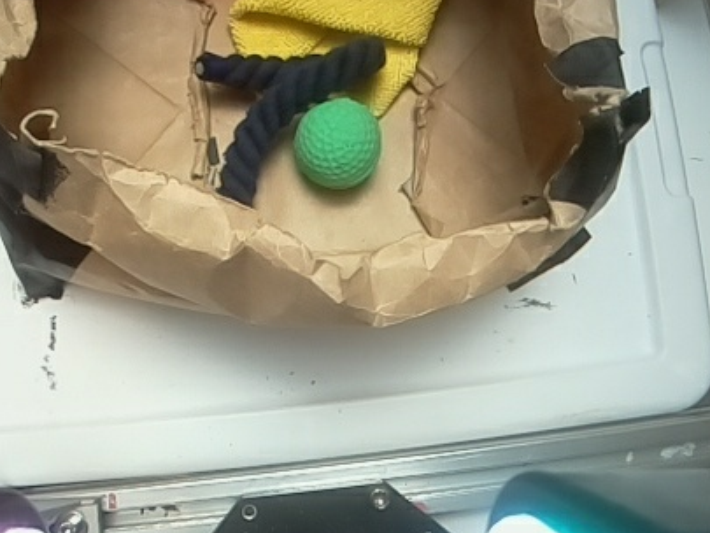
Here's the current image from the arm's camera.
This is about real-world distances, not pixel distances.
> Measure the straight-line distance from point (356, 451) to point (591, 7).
201 mm.
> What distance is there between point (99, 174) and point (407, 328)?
165 mm.
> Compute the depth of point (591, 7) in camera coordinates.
211 mm.
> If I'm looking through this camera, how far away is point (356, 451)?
273 mm.
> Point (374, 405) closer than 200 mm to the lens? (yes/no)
No.
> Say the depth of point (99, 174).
173 mm.
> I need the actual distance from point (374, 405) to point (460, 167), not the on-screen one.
125 mm.
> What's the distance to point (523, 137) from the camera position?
308 mm.
